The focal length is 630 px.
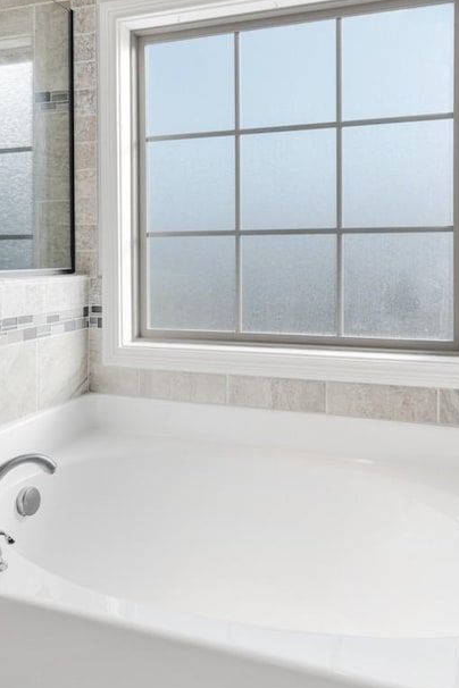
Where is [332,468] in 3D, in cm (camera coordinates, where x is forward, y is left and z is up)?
(194, -31, -37)

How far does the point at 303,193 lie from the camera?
2199mm

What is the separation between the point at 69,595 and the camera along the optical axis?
116 cm

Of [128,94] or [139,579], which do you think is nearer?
[139,579]

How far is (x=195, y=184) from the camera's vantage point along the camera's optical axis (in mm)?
2338

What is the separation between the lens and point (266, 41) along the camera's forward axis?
2179mm

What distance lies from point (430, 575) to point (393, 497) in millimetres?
256

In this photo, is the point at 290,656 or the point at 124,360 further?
the point at 124,360

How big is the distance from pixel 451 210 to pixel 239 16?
3.33 feet

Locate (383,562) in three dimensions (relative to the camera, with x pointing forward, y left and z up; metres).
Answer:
(1.72, -0.40, -0.57)

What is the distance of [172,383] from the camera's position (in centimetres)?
227

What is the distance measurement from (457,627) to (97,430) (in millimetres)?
1363

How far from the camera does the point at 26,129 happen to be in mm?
2083

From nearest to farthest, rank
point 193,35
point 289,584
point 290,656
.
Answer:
point 290,656
point 289,584
point 193,35

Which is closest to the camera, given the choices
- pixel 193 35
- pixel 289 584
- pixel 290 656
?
pixel 290 656

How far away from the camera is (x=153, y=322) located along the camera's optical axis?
2427mm

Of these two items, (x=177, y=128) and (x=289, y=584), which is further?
(x=177, y=128)

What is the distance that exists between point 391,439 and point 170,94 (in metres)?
1.48

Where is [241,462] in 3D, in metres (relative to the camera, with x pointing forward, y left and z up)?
(2.03, -0.04, -0.37)

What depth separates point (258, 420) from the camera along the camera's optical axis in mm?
2152

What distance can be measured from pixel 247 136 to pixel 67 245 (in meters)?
0.78

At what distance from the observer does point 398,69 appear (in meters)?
2.05

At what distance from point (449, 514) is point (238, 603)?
623 mm
